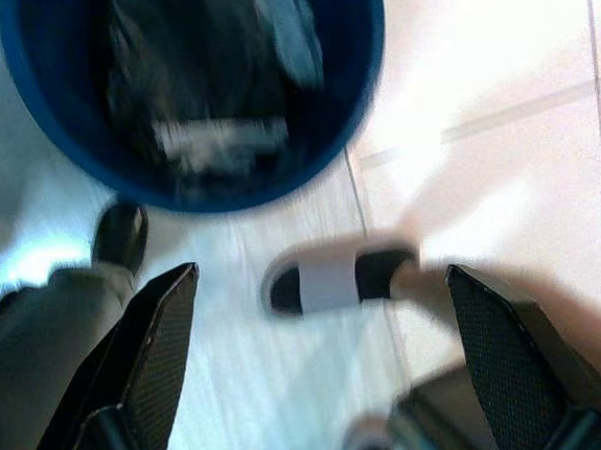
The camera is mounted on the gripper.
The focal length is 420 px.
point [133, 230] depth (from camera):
56.3 centimeters.
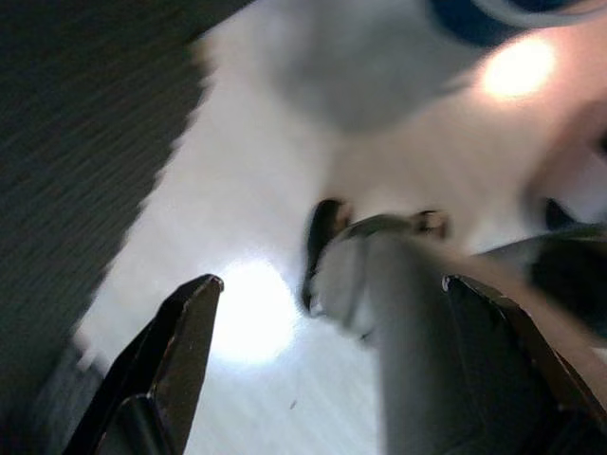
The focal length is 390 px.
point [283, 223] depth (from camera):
61.9 centimeters.
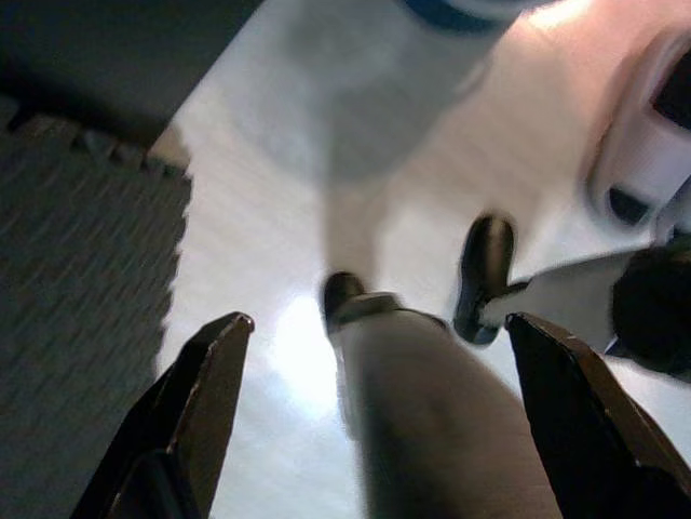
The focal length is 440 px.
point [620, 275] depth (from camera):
35.1 centimeters.
